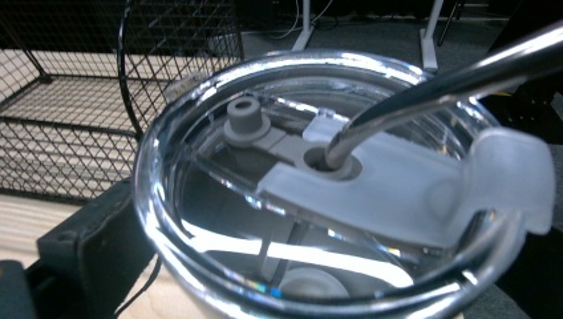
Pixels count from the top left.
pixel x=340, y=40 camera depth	180.1cm
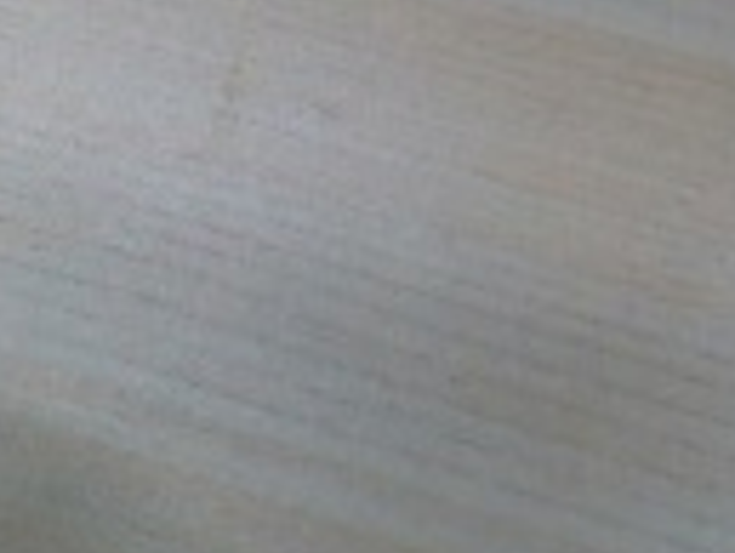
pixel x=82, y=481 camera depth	10.5cm
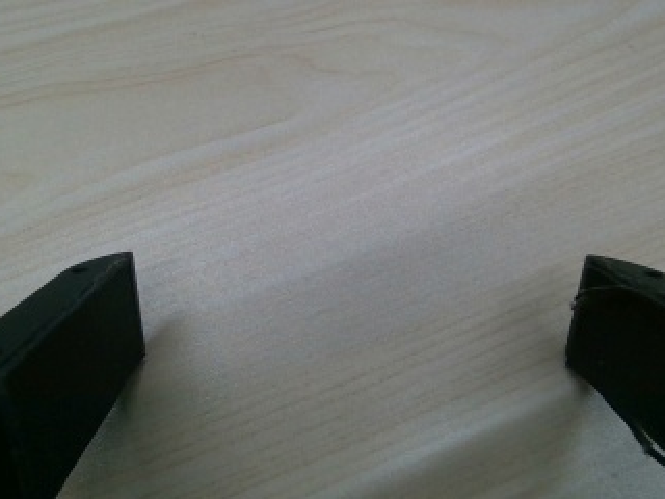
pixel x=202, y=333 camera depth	9.8cm
